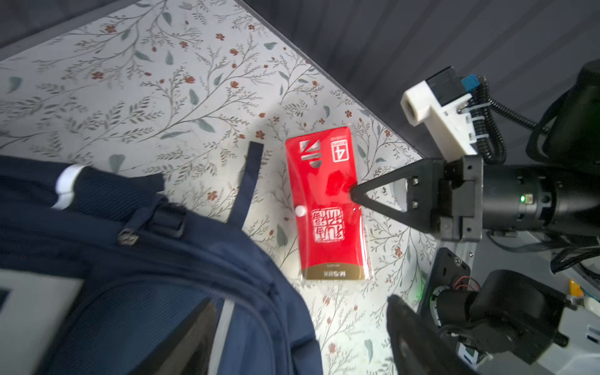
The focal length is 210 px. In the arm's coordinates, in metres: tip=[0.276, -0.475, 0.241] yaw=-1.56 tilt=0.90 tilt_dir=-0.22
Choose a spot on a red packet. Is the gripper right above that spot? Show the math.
Red packet: at (324, 208)
Going straight down, the gripper lands at: (261, 294)
Error right in the picture ≈ 0.065 m
Error up in the picture ≈ 0.083 m
Picture right, in the arm's axes = (cos(yaw), sin(yaw)) = (cos(-1.56), sin(-1.56)) = (0.011, -1.000)
Picture up, in the arm's axes = (-sin(yaw), cos(yaw)) = (1.000, 0.011)
Move = error right · picture right + error up · picture up = 0.065 · (0.011, -1.000) + 0.083 · (1.000, 0.011) = (0.084, -0.064) m
Goal = tip + move = (0.276, -0.475) + (0.084, -0.064) = (0.360, -0.539) m
Length of the move = √(0.084² + (-0.064)²) = 0.106 m
Lined up (within 0.02 m)? 0.106 ≥ 0.02, so no
